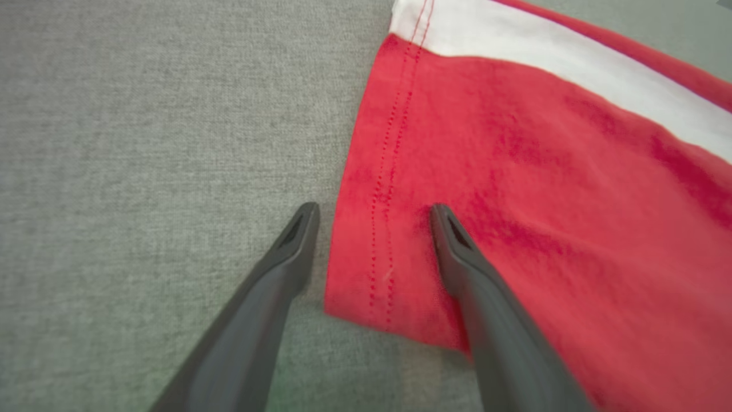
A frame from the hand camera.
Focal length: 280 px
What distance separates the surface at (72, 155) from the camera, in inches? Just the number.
3.2
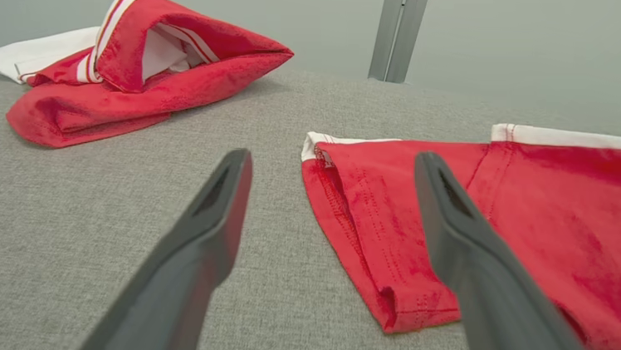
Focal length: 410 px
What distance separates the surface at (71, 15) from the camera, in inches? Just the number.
28.6
